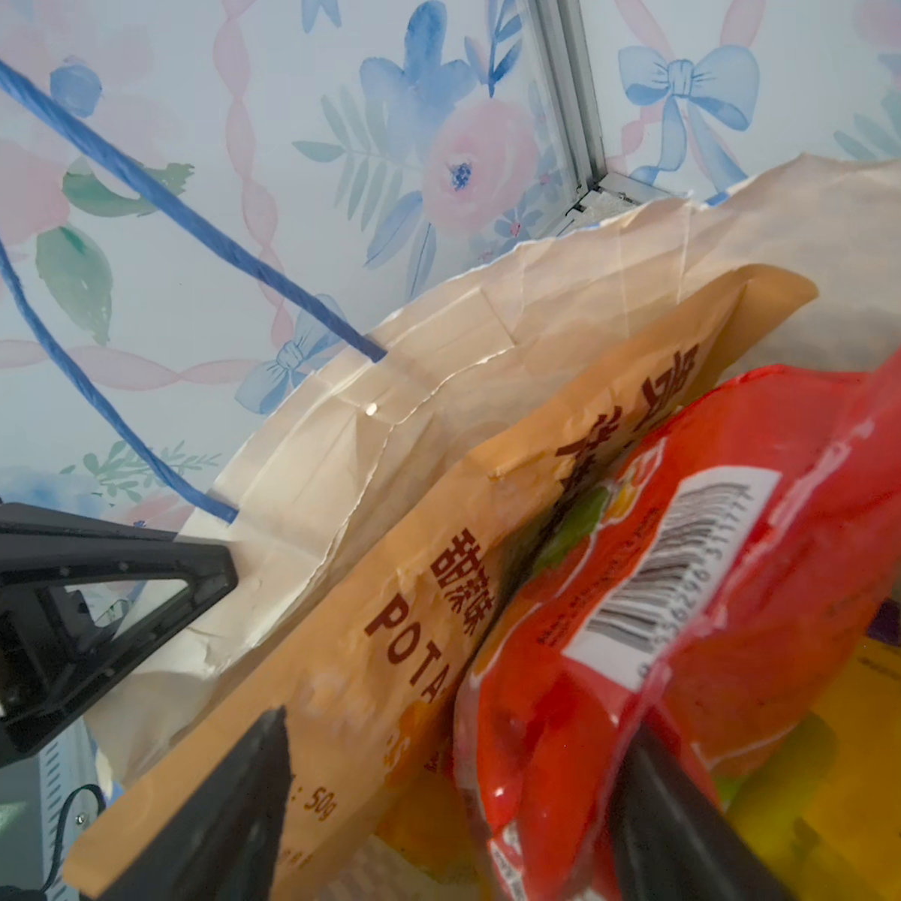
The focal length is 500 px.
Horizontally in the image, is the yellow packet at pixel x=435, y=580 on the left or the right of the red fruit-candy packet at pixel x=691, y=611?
Left
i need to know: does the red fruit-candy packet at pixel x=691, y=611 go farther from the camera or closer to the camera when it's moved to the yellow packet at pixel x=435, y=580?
Farther
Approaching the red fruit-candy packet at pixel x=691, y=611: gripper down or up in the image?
Up
